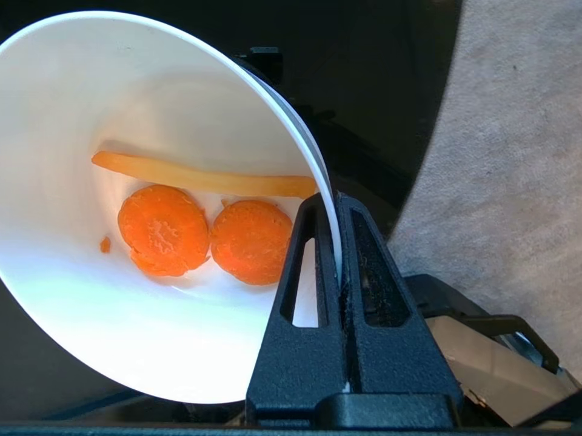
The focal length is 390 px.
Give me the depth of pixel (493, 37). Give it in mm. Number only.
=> 647
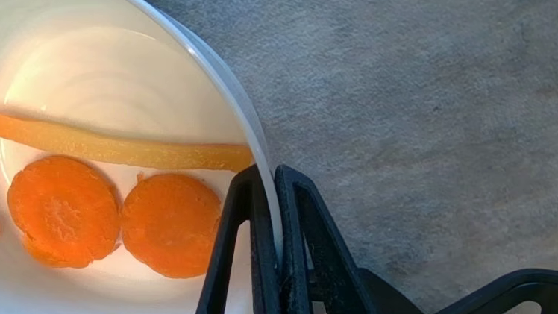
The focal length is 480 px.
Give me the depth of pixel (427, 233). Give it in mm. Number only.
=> 768
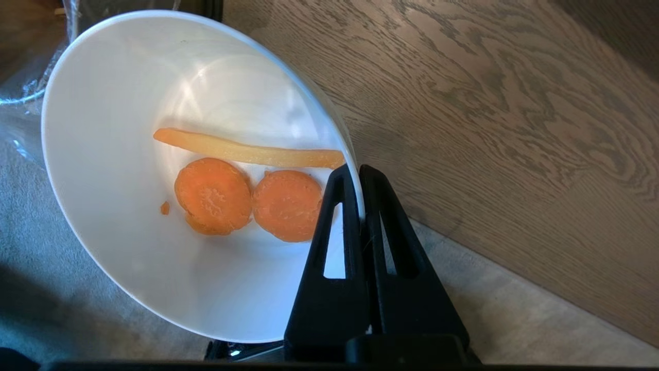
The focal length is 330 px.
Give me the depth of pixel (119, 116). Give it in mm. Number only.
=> 128
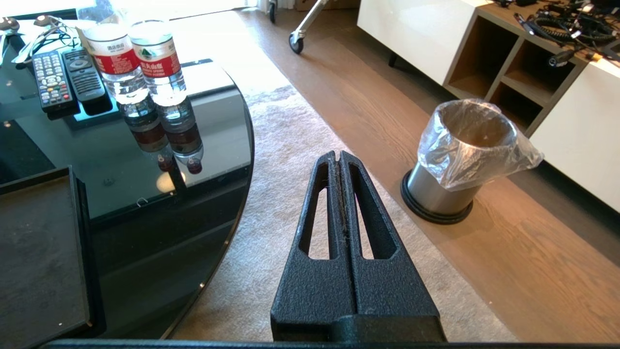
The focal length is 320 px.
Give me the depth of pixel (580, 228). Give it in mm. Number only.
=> 984
